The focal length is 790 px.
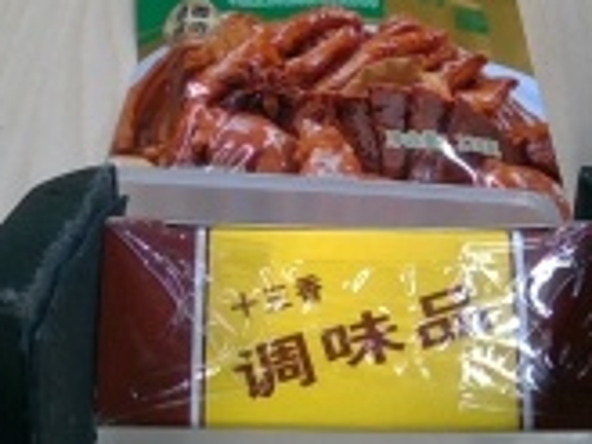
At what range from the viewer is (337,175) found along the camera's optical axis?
0.901 feet

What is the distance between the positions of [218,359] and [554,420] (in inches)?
1.48

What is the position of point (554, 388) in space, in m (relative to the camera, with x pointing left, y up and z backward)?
(-0.028, -0.018, -0.088)

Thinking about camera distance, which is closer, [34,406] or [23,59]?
[34,406]

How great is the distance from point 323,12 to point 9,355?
0.27 metres

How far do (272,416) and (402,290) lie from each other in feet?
0.07

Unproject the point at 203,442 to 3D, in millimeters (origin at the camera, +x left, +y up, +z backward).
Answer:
(26, -61, -222)

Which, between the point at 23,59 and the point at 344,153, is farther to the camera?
the point at 23,59

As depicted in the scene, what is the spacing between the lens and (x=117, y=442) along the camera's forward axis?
0.23 meters

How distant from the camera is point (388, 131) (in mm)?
284

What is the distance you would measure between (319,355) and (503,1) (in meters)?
0.28

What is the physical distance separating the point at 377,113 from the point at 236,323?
0.21 m

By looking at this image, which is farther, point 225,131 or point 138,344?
point 225,131

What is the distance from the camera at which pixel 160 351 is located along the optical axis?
0.284ft

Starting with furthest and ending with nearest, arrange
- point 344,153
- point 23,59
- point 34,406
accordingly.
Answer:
point 23,59 → point 344,153 → point 34,406

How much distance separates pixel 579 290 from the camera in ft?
0.29

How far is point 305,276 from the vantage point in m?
0.09

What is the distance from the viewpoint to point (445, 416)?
8.7cm

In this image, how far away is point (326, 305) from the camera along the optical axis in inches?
3.42

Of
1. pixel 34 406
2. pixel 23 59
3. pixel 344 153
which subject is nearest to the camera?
pixel 34 406

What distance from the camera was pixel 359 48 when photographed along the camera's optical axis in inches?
11.94

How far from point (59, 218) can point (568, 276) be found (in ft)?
0.18

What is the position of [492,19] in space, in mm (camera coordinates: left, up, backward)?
(-81, 83, -320)
